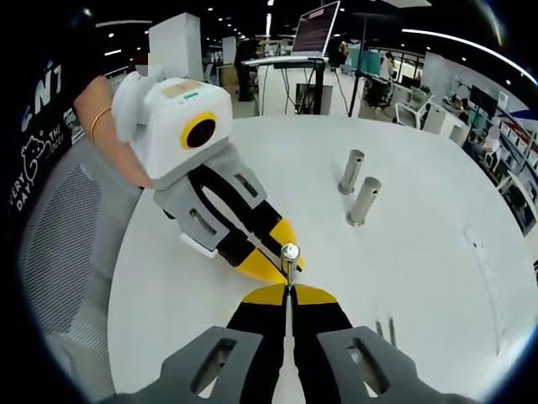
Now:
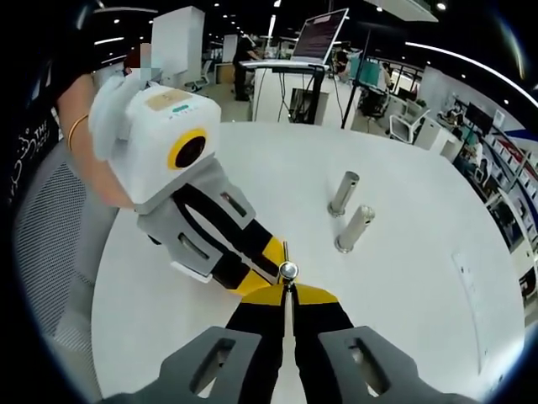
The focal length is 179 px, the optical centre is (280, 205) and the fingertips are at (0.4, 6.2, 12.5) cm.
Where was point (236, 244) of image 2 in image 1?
[246, 223]
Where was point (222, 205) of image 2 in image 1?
[235, 186]
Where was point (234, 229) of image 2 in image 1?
[244, 208]
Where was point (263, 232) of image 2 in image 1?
[273, 213]
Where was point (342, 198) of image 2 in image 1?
[350, 176]
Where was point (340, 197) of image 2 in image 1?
[348, 175]
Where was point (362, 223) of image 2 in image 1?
[370, 194]
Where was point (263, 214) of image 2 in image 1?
[275, 196]
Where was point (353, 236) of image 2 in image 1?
[363, 208]
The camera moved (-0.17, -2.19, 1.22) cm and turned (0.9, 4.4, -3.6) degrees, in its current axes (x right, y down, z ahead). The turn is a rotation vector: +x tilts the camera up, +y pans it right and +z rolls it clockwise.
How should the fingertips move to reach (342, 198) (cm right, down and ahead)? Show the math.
In image 1: (350, 176)
Lens distortion: too large to triangulate
Depth by eye ≈ 22.2 cm
Right of the camera ≈ 8.1 cm
Down from the camera ≈ -1.0 cm
From the fingertips = (right, down, depth) − fingertips = (8.1, -1.0, 22.2) − (0.4, 6.2, 12.5) = (7.7, -7.2, 9.7) cm
Is that point where the fingertips would close? no
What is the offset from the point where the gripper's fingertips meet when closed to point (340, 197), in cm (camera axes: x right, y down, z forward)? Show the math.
In image 1: (348, 175)
Lens distortion: too large to triangulate
Depth by eye ≈ 22.5 cm
Right of the camera ≈ 7.8 cm
Down from the camera ≈ -1.1 cm
From the fingertips = (right, down, depth) − fingertips = (7.8, -1.1, 22.5) − (0.4, 6.2, 12.5) = (7.4, -7.3, 10.0) cm
Is that point where the fingertips would close? no
